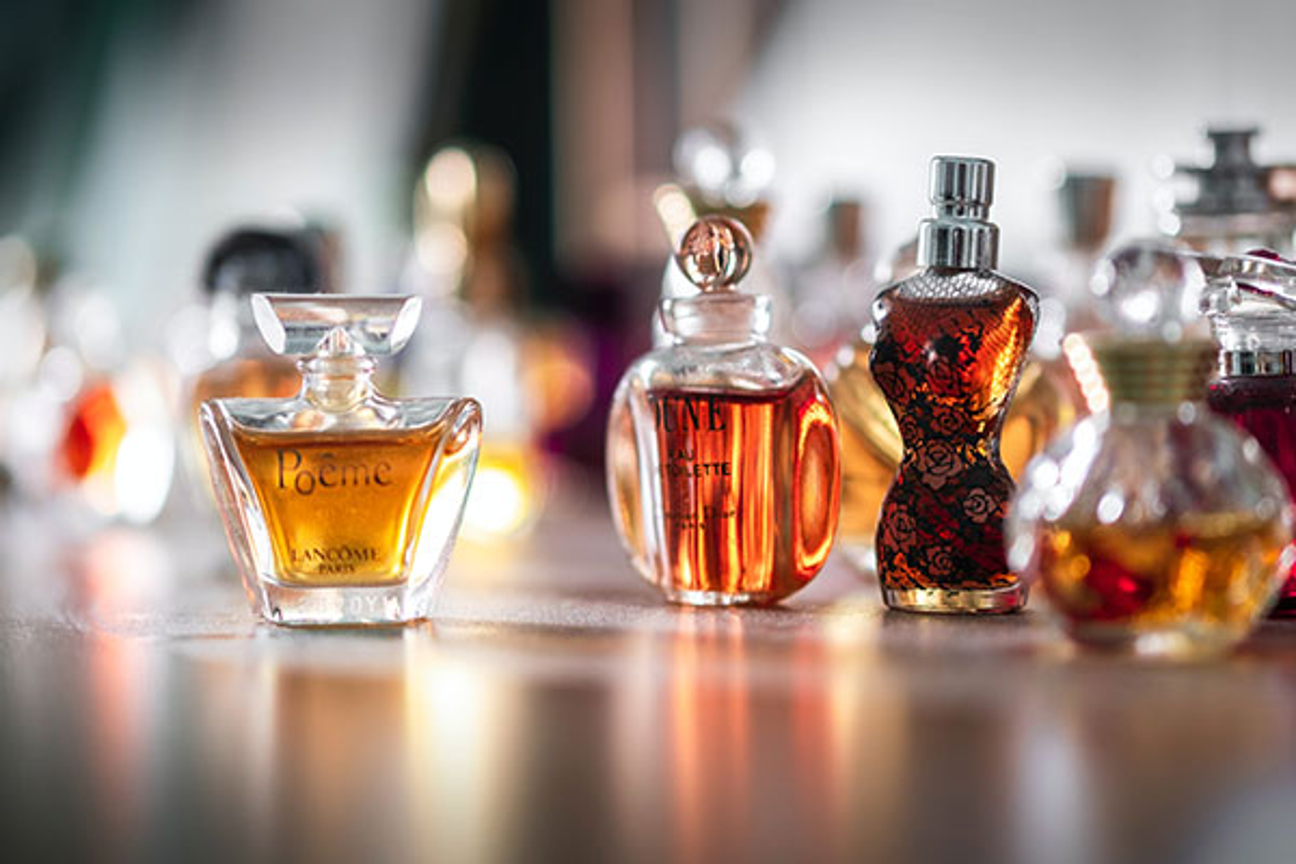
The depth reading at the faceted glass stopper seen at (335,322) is 17.1 inches.
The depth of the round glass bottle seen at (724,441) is 17.5 inches.
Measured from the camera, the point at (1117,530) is 15.0 inches away.
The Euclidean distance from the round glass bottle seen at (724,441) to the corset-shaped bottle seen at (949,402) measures 1.4 inches.
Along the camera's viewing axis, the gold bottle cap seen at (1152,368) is 15.2 inches out.
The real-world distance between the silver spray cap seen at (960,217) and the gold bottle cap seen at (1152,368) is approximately 2.3 inches.
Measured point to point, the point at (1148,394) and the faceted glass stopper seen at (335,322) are 5.0 inches apart.
